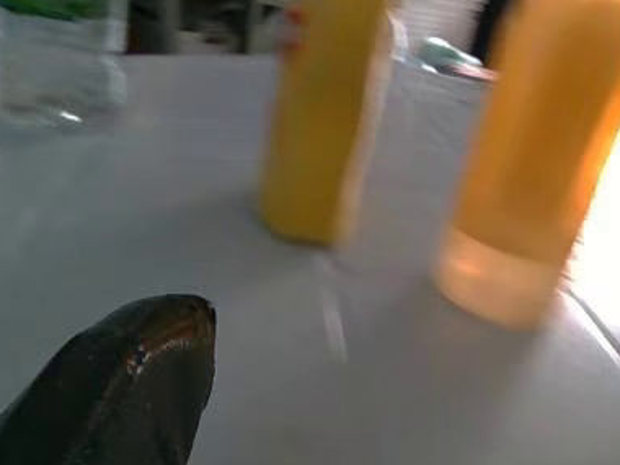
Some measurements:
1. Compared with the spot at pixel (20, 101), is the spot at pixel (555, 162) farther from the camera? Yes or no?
No
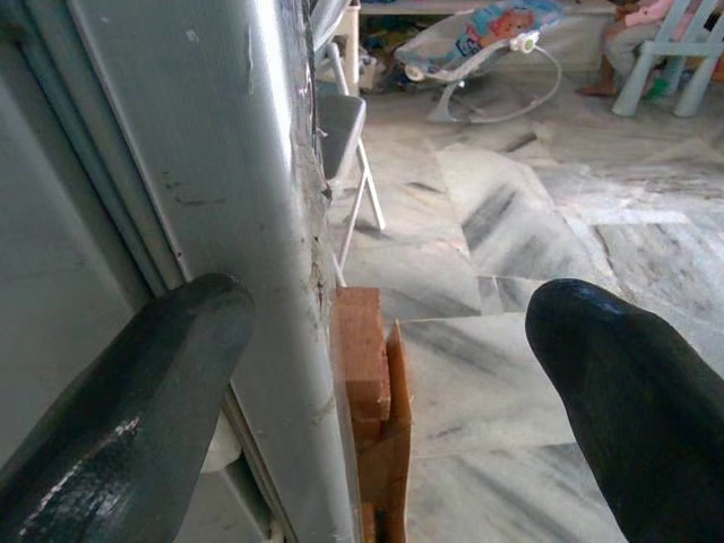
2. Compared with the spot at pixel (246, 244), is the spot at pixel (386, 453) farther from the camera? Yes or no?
Yes
